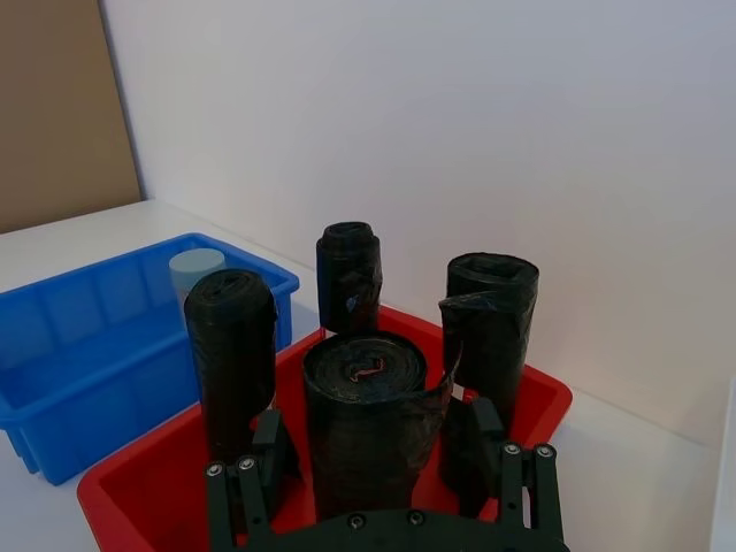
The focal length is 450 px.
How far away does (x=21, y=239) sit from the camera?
0.663 meters

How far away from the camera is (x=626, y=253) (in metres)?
0.331

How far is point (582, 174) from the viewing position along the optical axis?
331 millimetres

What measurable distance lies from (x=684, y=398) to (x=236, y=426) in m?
0.330

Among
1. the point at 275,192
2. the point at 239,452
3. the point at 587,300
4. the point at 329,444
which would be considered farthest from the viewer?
the point at 275,192

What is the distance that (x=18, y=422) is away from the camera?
26.6cm

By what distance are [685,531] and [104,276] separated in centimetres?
50.5

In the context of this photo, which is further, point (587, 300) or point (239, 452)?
point (587, 300)

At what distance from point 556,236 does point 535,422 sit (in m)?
0.150

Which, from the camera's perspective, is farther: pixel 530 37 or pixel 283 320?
pixel 283 320

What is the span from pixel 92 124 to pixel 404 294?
59.9cm

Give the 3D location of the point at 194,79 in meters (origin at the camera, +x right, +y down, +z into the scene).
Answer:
(-0.230, -0.264, 0.604)

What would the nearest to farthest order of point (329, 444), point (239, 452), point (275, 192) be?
point (329, 444) → point (239, 452) → point (275, 192)

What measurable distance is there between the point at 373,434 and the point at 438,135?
1.007 ft

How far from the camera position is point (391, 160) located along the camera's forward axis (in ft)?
1.447

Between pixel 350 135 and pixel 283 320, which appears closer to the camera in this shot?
pixel 283 320

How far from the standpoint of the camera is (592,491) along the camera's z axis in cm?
30.9

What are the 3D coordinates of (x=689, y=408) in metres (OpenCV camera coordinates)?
(0.248, 0.101, 0.344)

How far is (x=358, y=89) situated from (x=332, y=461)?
1.198 feet

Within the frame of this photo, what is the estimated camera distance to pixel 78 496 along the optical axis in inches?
8.68

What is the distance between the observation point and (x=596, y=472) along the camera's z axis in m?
0.324

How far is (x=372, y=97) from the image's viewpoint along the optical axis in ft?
1.406

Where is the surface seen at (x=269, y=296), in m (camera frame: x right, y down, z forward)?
(-0.047, 0.009, 0.219)
